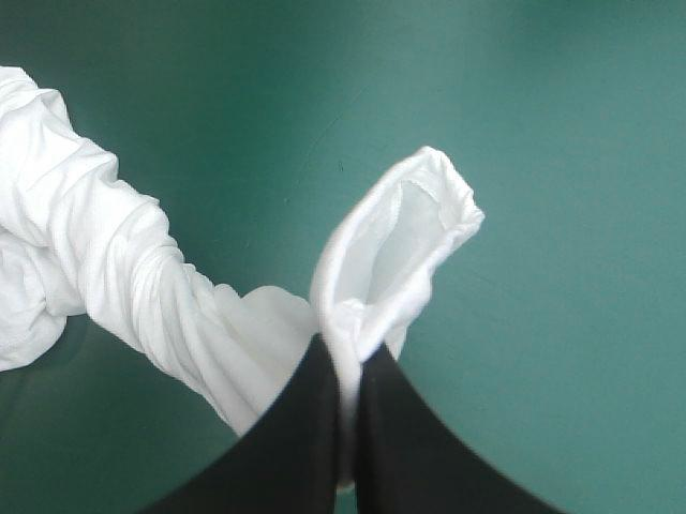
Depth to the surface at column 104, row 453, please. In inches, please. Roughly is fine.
14 in.
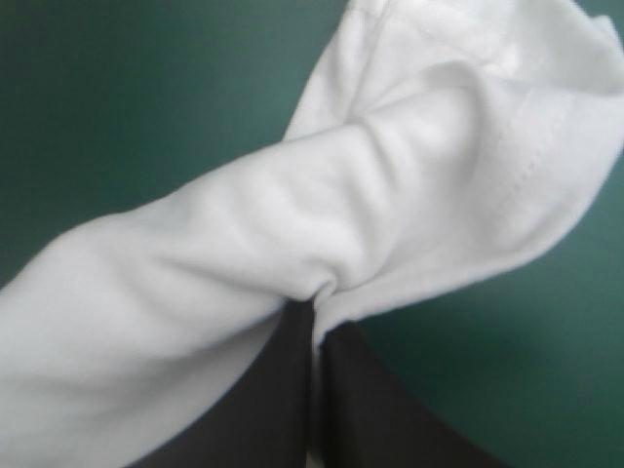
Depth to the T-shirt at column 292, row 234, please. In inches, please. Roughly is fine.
5 in.
